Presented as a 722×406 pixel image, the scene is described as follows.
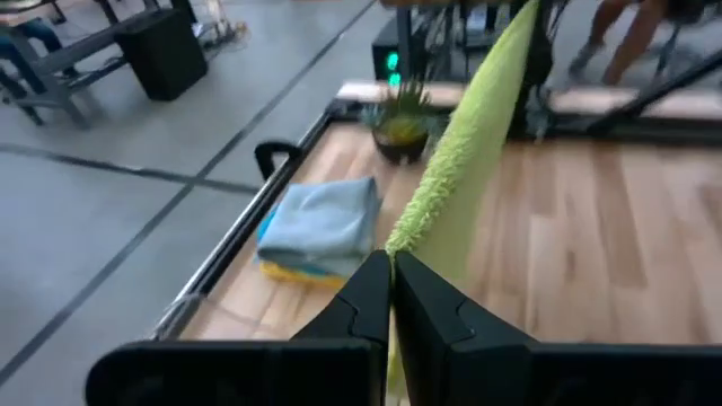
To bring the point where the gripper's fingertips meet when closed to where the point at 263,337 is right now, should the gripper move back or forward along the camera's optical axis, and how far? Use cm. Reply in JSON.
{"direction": "forward", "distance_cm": 35.1}

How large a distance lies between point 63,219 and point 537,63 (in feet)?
8.71

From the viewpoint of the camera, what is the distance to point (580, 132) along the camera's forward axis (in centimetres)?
65.1

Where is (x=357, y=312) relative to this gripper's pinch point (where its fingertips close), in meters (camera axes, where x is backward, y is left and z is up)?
(0.042, 0.011, -0.001)

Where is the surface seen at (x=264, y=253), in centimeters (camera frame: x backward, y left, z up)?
(-50.6, 13.7, -6.5)

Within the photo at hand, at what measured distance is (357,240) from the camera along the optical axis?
1.623 ft

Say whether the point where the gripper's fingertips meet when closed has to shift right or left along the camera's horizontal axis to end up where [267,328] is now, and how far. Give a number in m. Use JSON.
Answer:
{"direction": "left", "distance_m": 0.133}

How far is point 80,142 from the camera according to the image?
288.7 cm

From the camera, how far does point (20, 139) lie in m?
3.03

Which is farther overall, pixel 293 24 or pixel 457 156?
pixel 293 24

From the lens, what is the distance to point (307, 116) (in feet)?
8.92

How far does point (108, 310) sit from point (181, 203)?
0.71 metres

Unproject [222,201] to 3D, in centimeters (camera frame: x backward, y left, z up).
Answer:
(-212.1, 81.7, 2.8)

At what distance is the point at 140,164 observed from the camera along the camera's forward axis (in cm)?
253.8

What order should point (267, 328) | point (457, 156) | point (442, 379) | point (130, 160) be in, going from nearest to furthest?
1. point (442, 379)
2. point (457, 156)
3. point (267, 328)
4. point (130, 160)

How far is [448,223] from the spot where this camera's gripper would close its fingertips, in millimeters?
55

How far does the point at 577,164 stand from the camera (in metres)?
0.62

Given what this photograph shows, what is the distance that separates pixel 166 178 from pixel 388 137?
2.19 meters

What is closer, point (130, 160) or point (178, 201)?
point (178, 201)

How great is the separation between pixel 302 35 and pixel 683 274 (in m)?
4.21

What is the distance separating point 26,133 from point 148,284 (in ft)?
8.20

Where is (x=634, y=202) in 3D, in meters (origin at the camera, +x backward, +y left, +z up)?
(-0.536, -0.402, 0.006)

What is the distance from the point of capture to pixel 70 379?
56.38 inches

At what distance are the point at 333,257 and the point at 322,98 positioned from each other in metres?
2.59

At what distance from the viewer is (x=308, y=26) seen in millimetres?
4215

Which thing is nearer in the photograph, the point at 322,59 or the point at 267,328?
the point at 267,328

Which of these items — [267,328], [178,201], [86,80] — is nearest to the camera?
[267,328]
